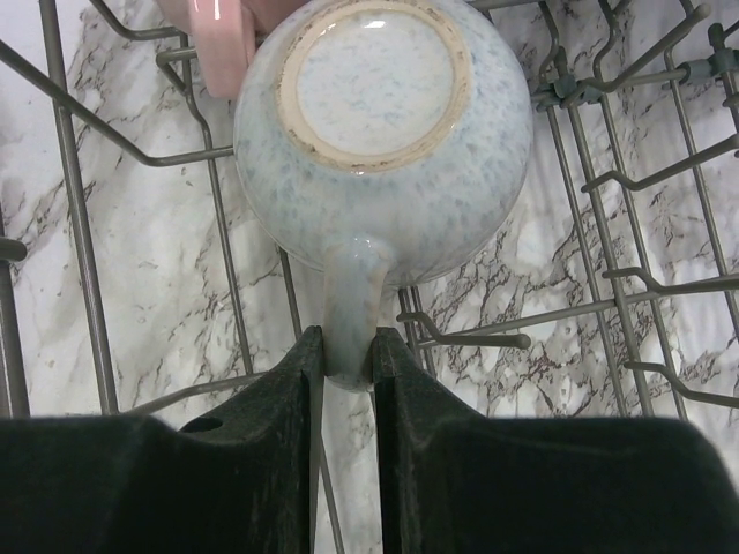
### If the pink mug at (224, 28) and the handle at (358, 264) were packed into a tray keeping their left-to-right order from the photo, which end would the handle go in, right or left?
right

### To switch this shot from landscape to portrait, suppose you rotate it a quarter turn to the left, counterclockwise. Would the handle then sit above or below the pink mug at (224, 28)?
above

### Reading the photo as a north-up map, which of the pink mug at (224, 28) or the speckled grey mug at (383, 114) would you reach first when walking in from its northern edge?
the pink mug

